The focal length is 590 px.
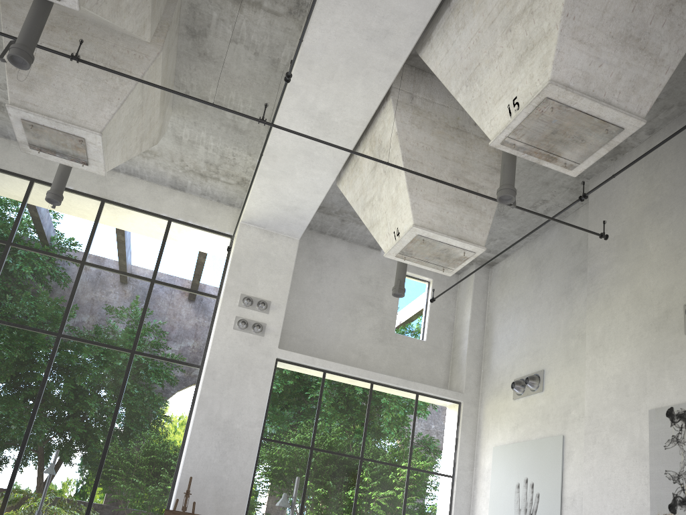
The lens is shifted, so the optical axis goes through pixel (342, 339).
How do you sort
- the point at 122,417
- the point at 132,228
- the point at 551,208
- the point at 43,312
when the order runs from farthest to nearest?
the point at 132,228 → the point at 122,417 → the point at 43,312 → the point at 551,208

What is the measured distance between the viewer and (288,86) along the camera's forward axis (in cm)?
904

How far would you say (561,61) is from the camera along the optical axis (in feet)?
18.9

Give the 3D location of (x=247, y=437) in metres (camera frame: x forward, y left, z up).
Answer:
(12.10, 1.96, -2.02)

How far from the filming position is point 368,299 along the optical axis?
1473 centimetres

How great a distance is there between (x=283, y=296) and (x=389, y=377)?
9.94ft

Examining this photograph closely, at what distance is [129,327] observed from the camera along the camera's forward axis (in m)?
27.9

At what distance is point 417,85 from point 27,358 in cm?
1913

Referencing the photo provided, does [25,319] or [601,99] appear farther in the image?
[25,319]

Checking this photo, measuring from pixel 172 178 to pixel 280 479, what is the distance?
1647cm

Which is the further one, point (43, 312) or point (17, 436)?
point (43, 312)

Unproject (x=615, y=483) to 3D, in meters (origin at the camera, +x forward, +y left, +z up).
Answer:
(8.76, -4.06, -2.15)

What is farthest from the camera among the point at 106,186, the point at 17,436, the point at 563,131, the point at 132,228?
the point at 132,228

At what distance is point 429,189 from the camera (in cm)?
873

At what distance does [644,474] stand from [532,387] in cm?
380

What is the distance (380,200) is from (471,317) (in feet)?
19.6

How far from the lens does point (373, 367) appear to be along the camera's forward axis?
14.3 m

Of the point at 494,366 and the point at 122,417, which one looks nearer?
the point at 494,366

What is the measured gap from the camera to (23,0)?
7.71 m

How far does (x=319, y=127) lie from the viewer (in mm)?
9837

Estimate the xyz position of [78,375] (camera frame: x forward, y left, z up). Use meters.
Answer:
(23.30, 10.46, -1.41)

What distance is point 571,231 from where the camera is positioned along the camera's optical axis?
40.0 feet

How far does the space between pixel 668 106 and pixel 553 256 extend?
12.8ft
